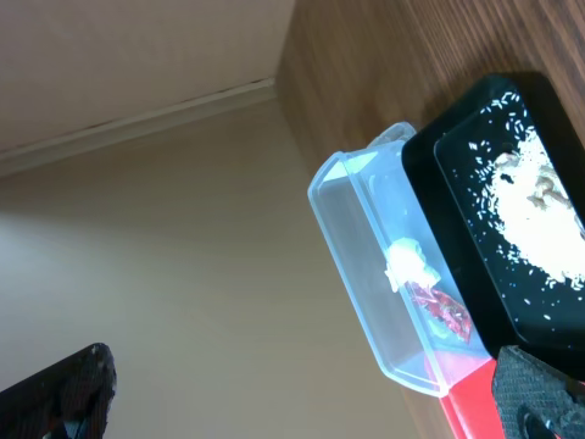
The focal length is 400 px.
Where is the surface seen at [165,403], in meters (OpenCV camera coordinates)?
(-0.242, 0.349, 0.757)

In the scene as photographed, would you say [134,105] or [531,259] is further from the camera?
[134,105]

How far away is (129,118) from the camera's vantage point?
83.9cm

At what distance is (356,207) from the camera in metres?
0.639

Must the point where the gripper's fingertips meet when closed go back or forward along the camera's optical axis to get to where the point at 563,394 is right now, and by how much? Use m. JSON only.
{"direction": "back", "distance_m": 0.026}

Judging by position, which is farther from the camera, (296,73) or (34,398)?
(296,73)

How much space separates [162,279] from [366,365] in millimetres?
458

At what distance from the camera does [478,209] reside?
0.428 m

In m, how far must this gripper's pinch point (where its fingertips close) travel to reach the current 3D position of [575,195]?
0.300

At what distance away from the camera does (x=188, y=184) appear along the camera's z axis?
2.780ft

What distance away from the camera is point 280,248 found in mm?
852

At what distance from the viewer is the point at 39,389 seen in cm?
7.1

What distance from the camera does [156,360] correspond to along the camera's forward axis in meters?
0.769

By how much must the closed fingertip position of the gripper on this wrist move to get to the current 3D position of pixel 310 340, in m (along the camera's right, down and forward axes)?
(0.035, 0.218, 0.728)

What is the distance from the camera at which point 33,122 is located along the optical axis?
72.6cm

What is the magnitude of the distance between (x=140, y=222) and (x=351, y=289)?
1.515 ft

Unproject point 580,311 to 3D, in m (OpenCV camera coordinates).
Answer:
(0.263, 0.084, 0.350)

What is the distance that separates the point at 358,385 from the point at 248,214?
0.430 metres

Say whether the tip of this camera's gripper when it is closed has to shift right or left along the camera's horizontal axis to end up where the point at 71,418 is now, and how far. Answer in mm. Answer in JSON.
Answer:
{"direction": "left", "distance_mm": 47}

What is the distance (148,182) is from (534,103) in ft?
2.374

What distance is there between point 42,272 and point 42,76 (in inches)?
14.56

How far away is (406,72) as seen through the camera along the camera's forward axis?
18.63 inches

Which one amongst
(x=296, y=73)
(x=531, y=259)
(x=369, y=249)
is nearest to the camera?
(x=531, y=259)

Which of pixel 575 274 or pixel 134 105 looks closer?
pixel 575 274

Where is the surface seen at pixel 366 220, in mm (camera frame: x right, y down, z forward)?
(120, 1, 639)

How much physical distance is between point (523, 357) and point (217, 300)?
76.6 cm

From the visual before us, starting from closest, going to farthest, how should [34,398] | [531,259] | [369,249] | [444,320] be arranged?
[34,398] < [531,259] < [444,320] < [369,249]
